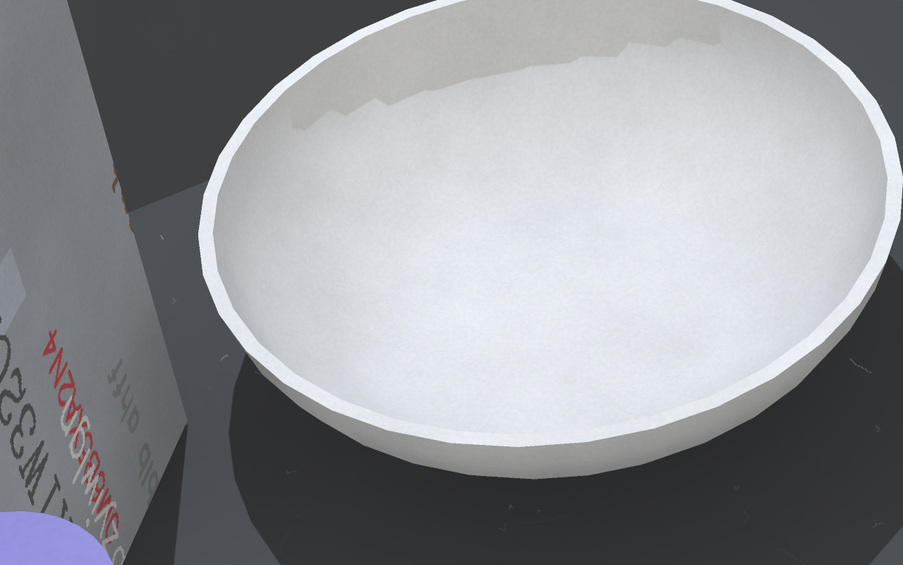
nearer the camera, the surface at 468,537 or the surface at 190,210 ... the surface at 468,537
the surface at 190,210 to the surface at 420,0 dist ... 43.6 centimetres
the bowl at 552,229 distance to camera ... 49.6 centimetres
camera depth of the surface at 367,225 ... 49.5 centimetres
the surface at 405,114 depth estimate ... 50.6 centimetres
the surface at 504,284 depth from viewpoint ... 48.5 centimetres
